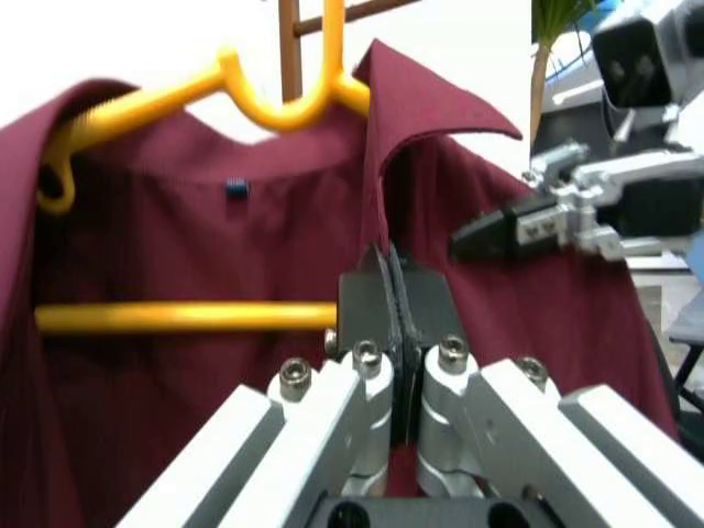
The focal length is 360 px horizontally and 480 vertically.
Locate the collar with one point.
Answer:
(429, 92)

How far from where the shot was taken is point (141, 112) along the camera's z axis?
6.73 inches

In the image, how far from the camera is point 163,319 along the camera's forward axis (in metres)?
0.170

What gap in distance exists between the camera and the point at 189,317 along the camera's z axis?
0.577 ft

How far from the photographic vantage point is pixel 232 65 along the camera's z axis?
174 mm

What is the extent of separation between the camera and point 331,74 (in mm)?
184

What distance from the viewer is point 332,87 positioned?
185mm

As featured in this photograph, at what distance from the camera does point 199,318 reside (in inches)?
6.95

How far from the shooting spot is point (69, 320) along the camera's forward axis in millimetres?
171
